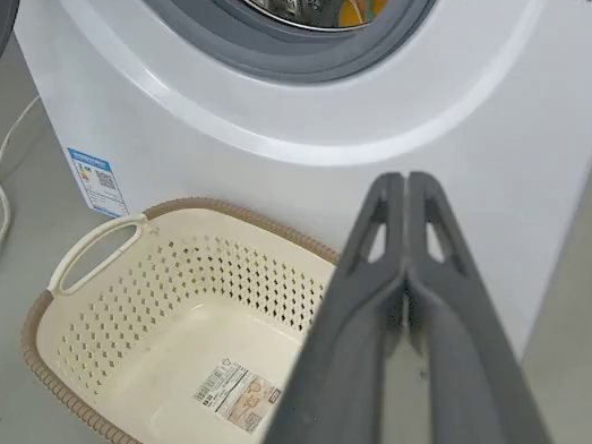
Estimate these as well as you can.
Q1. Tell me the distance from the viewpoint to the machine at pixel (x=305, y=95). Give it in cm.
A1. 50.7 centimeters

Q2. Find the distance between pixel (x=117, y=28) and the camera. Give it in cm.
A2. 57.5 centimeters

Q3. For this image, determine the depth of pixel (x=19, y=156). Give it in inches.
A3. 38.7 inches

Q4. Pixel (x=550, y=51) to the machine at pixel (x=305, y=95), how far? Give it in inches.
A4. 9.1 inches

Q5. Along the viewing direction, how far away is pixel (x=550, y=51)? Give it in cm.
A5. 34.1 centimeters

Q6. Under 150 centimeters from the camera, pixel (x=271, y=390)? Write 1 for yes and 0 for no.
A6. 1

